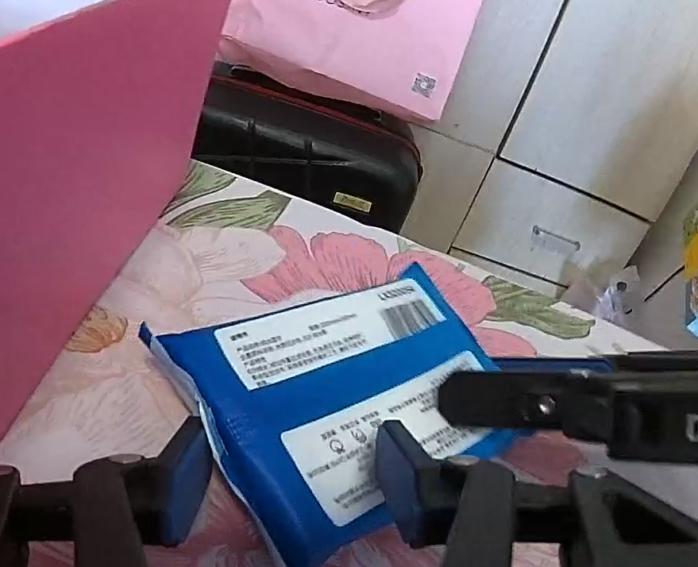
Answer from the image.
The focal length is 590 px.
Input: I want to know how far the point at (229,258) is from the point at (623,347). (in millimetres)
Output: Approx. 216 millimetres
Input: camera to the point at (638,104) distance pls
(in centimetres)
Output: Approx. 86.7 centimetres
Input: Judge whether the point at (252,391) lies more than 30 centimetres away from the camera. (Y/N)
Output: N
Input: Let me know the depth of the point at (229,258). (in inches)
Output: Approx. 9.3 inches
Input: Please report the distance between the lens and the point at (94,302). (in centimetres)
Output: Approx. 19.0 centimetres
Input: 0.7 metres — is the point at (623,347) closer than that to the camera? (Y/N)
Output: Y
